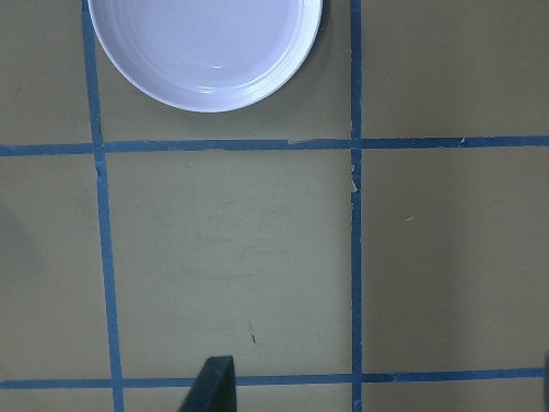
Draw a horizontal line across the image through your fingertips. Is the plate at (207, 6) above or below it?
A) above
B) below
A
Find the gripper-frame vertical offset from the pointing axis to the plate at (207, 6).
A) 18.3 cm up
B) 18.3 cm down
A
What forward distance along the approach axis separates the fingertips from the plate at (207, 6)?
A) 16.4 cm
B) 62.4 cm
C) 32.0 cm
C
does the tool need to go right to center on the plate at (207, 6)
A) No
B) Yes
A
